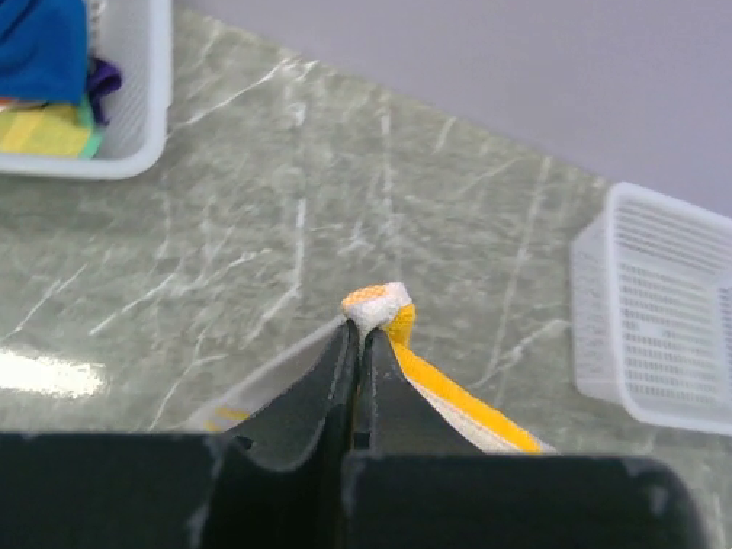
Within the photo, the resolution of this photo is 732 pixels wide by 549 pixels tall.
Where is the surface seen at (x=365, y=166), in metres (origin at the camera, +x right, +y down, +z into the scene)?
(0.000, -0.117, 0.614)

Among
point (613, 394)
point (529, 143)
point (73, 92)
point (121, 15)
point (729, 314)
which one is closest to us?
point (73, 92)

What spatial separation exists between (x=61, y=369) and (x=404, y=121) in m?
0.428

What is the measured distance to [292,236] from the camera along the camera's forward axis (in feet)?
1.832

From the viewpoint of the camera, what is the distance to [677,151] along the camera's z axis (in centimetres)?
70.2

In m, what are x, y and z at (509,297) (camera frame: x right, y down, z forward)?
(0.165, 0.026, 0.651)

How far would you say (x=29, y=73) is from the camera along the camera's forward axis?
0.415 metres

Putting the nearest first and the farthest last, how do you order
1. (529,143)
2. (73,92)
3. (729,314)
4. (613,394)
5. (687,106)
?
(73,92) < (613,394) < (687,106) < (529,143) < (729,314)

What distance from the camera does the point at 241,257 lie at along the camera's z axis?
0.531 m

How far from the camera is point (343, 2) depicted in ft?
1.796

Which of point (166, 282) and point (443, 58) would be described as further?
point (443, 58)

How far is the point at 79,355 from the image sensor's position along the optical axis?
456mm

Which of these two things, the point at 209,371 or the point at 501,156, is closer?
the point at 209,371

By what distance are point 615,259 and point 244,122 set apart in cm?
40.6

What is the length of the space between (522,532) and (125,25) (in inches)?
21.51

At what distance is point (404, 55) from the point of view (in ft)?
1.988

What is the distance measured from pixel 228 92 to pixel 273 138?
0.206ft

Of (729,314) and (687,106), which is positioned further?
(729,314)

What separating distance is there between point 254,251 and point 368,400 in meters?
0.455

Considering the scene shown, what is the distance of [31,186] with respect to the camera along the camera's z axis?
0.472 meters

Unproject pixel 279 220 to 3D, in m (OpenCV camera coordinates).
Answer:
(-0.084, -0.053, 0.557)

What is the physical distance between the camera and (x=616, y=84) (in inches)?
23.84

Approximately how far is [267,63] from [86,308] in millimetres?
306
